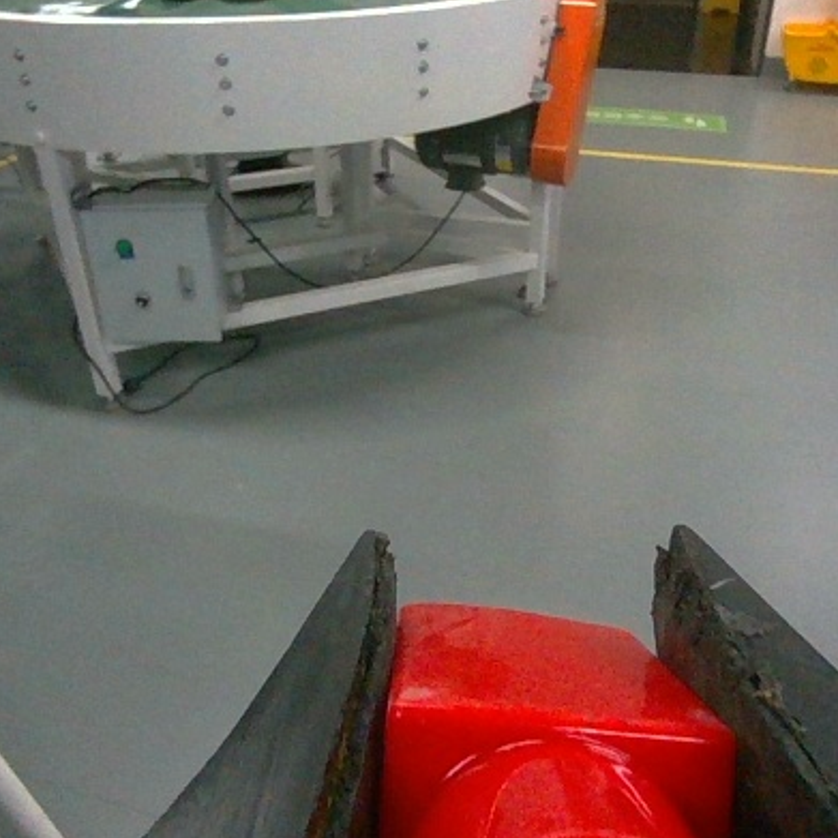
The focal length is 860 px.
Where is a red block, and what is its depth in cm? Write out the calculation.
Position in the image: (549, 753)
Edge pixels: (386, 741), (731, 756)
Size in pixels = sqrt((731 - 386)^2 + (756 - 741)^2) = 345 px
Real size ≈ 3.1 cm
Distance from the camera = focal length * real size / size in pixels = 860 * 3.1 / 345 = 7.7 cm
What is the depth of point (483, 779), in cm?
7.1
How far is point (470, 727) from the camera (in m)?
0.076
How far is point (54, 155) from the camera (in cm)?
167.6
